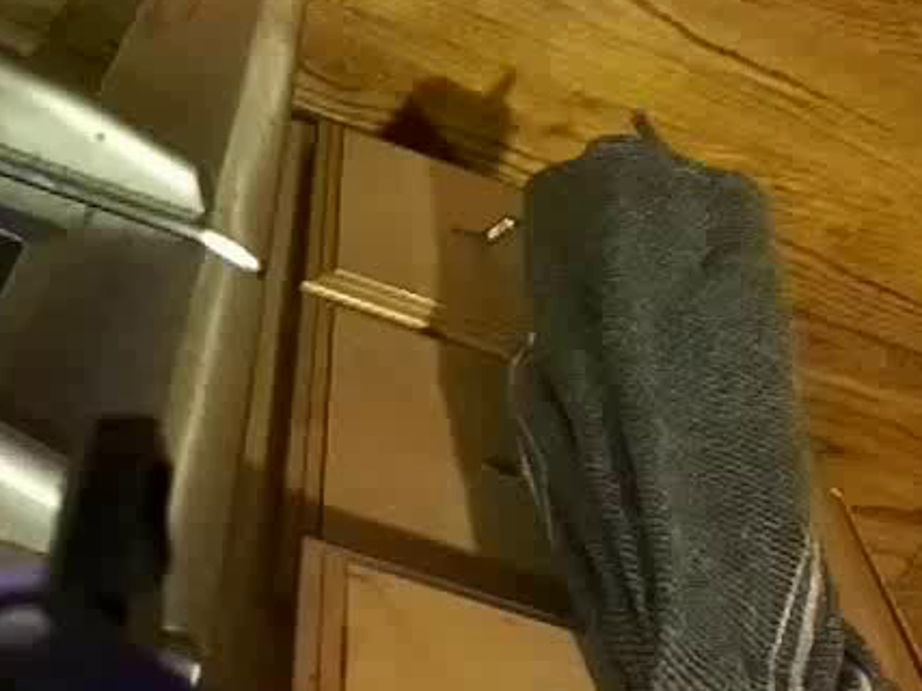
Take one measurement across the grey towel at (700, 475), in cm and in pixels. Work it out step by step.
Physical size ≈ 11.8 cm
Edge pixels: (543, 517), (806, 448)
Size in pixels = √((806 - 543)² + (517 - 448)²) = 272 px
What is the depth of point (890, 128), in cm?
129.8
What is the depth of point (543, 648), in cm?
61.8
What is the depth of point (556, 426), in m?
0.753
